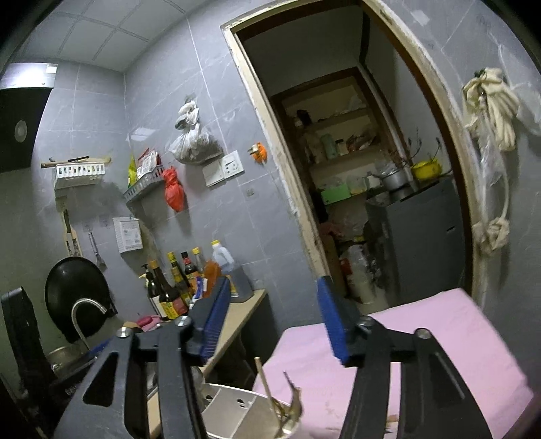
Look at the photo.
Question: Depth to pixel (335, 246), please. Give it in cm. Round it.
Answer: The camera is 172 centimetres from pixel (335, 246).

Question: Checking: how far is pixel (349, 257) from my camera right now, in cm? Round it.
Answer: Roughly 160 centimetres from the viewpoint.

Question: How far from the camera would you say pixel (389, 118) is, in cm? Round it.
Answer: 146 centimetres.

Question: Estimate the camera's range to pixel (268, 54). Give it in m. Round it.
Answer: It's about 1.58 metres away.

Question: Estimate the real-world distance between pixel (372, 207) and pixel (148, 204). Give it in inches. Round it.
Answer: It comes to 52 inches.

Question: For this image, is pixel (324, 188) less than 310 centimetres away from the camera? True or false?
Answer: True

